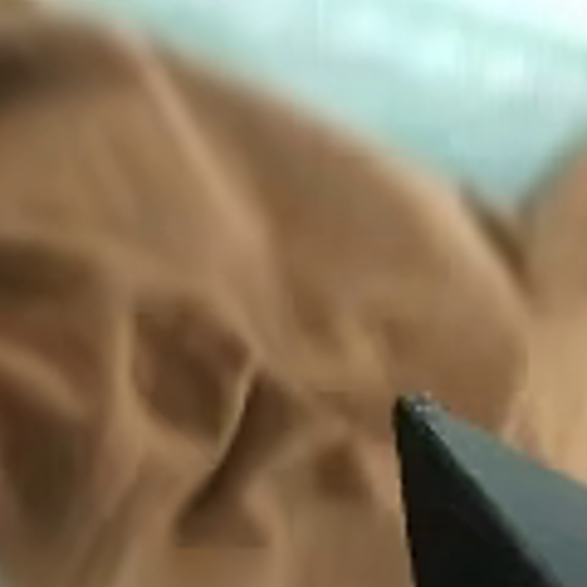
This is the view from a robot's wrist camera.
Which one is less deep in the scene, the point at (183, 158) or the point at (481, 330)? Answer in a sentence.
The point at (183, 158) is closer.
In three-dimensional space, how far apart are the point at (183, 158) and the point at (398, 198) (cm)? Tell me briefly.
About 7.8 cm.
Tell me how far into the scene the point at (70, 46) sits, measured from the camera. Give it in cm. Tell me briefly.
Around 26.3 cm.
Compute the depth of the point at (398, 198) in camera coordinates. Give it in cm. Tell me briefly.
34.3 cm from the camera.
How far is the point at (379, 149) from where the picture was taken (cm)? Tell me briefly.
Roughly 33.7 cm.
